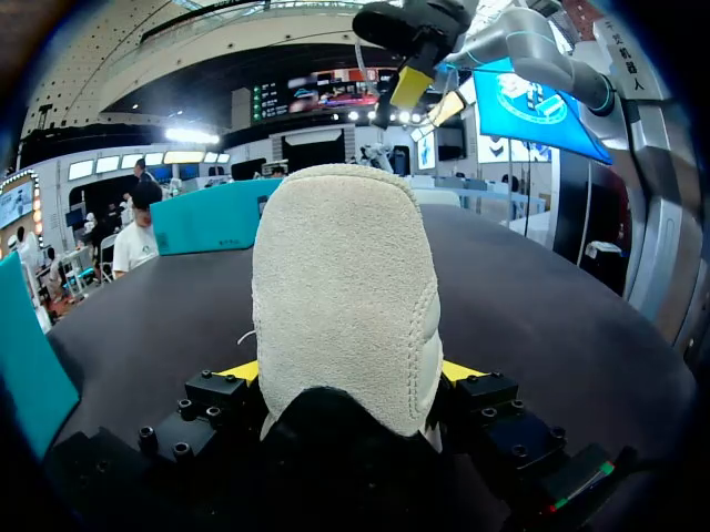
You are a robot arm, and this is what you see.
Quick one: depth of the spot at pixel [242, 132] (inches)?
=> 203.6
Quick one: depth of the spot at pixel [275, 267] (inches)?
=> 2.7
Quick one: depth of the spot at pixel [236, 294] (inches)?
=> 10.4
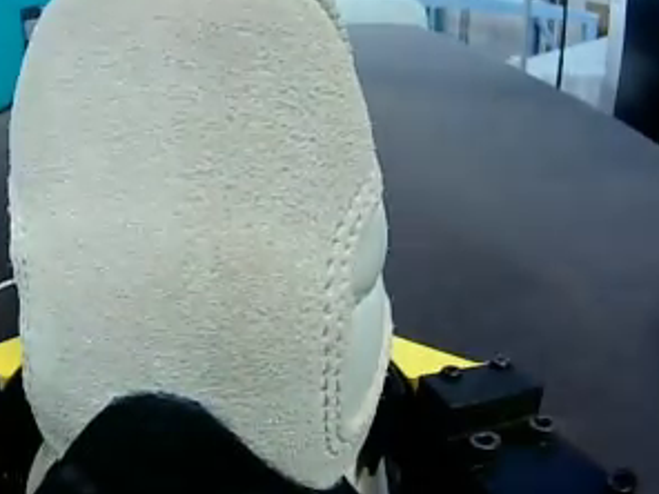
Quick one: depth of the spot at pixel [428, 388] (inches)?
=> 3.6
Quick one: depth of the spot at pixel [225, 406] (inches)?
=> 2.7
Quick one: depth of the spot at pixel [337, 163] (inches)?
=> 2.9
